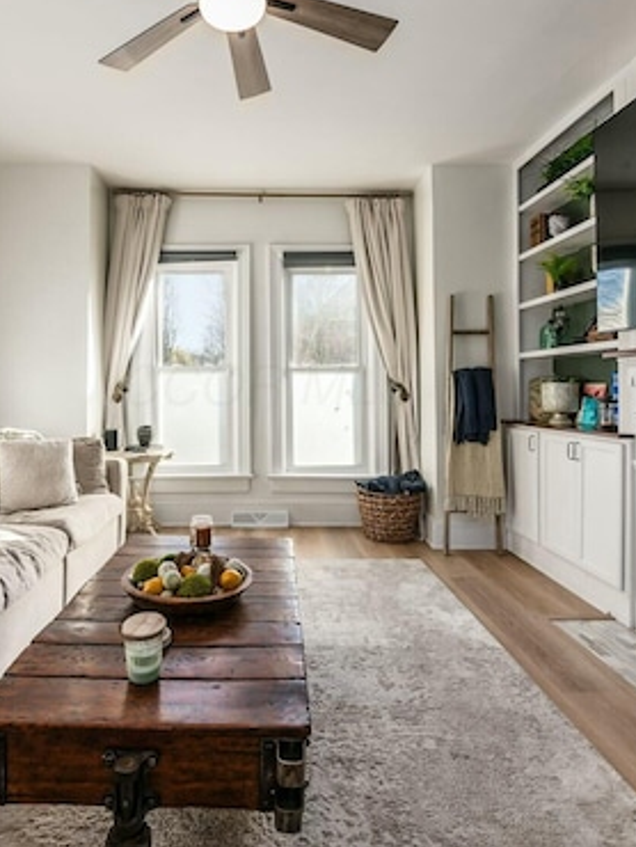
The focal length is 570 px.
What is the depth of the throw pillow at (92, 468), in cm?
366.8
